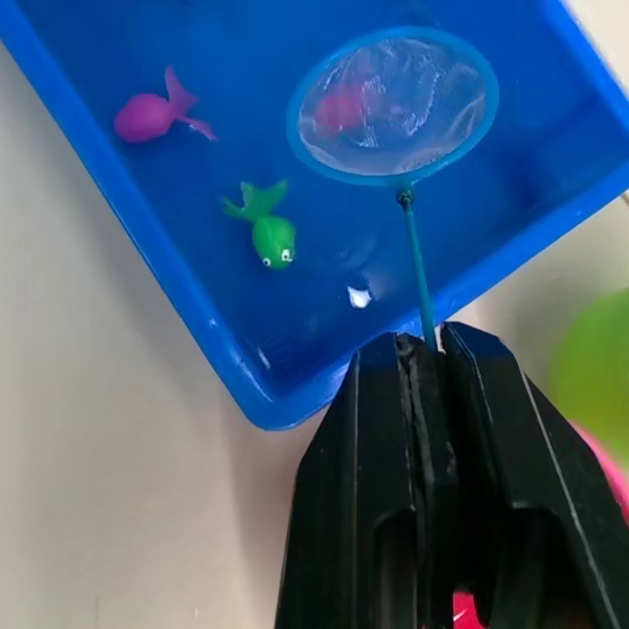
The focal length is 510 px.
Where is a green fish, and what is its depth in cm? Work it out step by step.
Location: (273, 229)
Edge pixels: (254, 187), (268, 266)
Apparent size = √((268 - 254)² + (266 - 187)²) = 80 px
True size ≈ 3.7 cm
Distance from the camera = focal length × true size / apparent size = 510 × 3.7 / 80 = 23.6 cm
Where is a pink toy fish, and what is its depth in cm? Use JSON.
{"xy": [147, 117], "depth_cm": 21.2}
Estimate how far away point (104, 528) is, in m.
0.199
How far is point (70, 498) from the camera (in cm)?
19.9
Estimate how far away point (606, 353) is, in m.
0.213
